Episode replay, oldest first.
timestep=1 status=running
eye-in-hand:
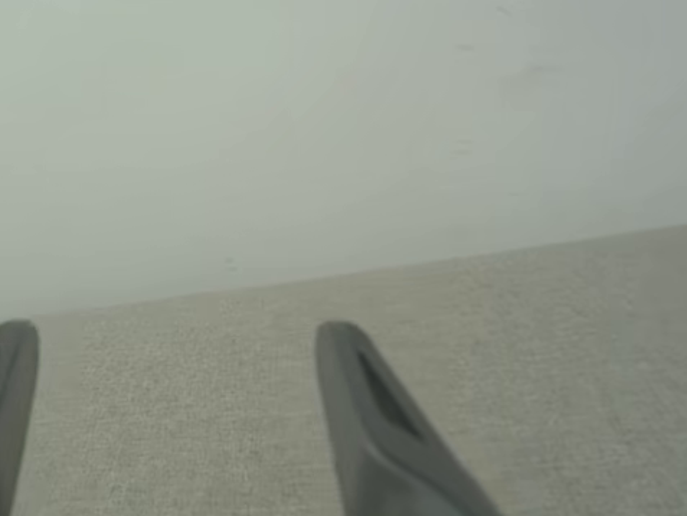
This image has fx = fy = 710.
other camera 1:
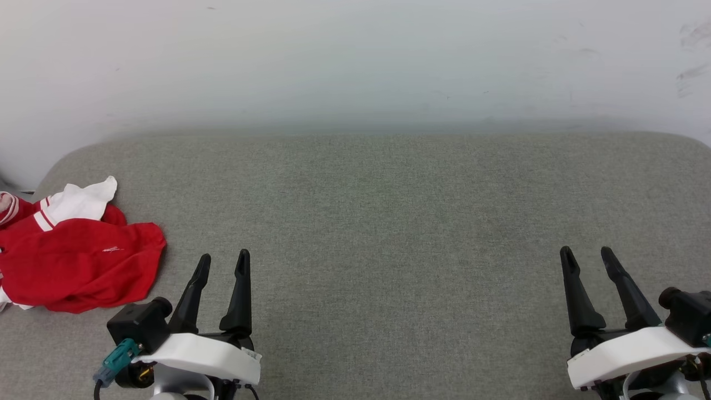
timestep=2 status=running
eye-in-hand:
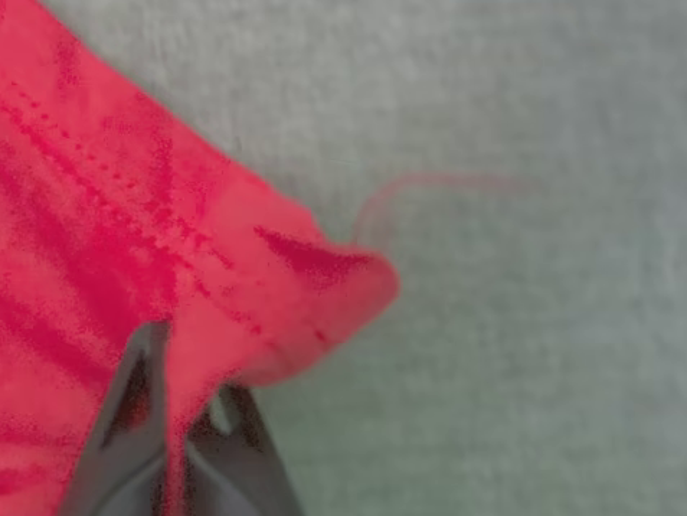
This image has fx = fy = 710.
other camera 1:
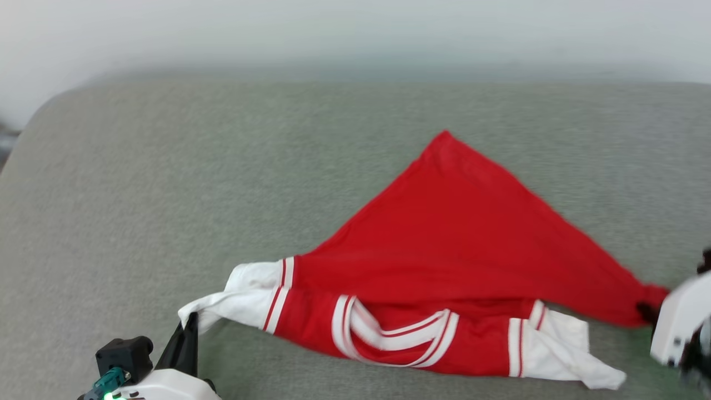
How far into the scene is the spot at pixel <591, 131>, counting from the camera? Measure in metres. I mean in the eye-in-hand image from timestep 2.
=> Around 0.118 meters
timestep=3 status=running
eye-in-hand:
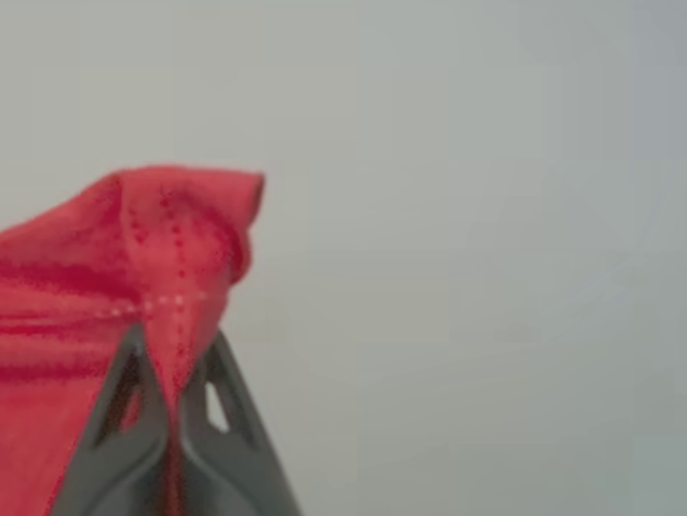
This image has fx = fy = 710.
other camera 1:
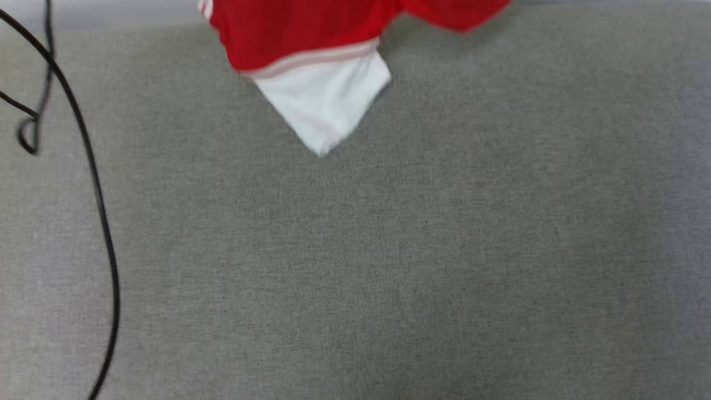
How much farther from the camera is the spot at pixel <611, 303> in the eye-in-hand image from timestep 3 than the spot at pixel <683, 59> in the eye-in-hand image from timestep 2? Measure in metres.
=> 0.372 meters
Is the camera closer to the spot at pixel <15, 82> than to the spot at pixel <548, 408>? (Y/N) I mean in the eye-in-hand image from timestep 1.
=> N
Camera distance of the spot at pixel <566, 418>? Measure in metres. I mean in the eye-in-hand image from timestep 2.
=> Around 0.114 meters
